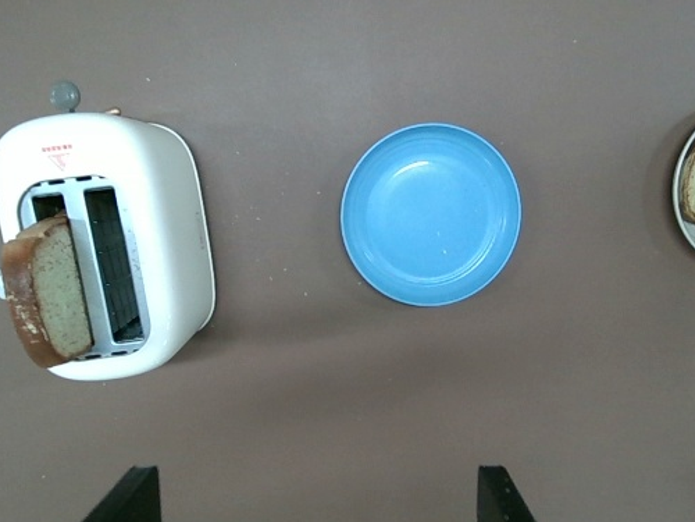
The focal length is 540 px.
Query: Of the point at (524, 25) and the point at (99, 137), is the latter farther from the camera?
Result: no
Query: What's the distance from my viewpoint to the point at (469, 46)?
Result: The distance from the camera to the point at (469, 46) is 58.9 cm.
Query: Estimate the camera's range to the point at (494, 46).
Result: The depth of the point at (494, 46) is 59.0 cm.
